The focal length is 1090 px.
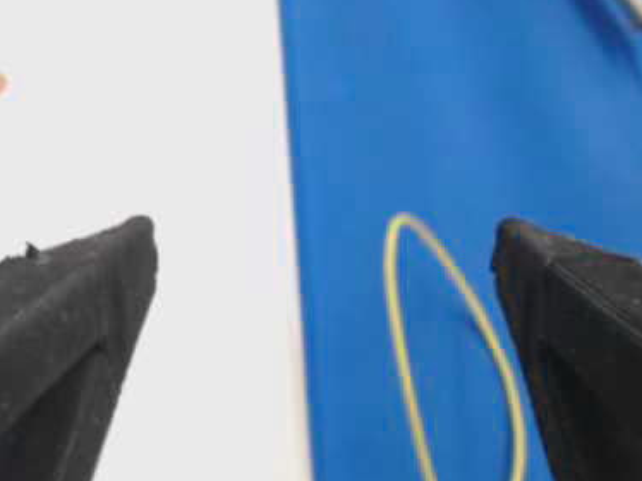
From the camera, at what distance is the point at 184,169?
40.3cm

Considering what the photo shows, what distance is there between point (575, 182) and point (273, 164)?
112mm

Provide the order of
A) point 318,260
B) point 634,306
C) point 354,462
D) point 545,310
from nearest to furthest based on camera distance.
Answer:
point 634,306 → point 545,310 → point 354,462 → point 318,260

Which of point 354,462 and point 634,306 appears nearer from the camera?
point 634,306

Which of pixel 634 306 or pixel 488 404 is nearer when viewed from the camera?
pixel 634 306

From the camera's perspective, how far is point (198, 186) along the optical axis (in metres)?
0.40

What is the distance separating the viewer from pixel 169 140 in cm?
41.1

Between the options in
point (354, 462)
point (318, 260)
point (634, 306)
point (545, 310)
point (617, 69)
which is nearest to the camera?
point (634, 306)

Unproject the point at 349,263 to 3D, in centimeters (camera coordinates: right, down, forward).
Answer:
(1.0, 0.8, 38.5)

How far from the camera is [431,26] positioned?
455 millimetres

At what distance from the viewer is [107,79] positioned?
428 millimetres

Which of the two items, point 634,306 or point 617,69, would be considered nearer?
point 634,306

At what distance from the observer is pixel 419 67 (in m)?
0.44

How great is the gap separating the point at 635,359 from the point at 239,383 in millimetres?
258

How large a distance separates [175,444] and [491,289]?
0.12m

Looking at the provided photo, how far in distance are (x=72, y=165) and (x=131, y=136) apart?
25 millimetres

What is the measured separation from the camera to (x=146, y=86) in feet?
1.40

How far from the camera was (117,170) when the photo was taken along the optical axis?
1.313 ft

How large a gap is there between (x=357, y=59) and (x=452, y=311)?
125 mm

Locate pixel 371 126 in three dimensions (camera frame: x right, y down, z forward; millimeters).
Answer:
(20, -44, 423)

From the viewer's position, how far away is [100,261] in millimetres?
131

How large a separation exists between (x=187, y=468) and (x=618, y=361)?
0.798 ft

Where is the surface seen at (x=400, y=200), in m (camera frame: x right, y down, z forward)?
(0.029, -0.015, 0.401)
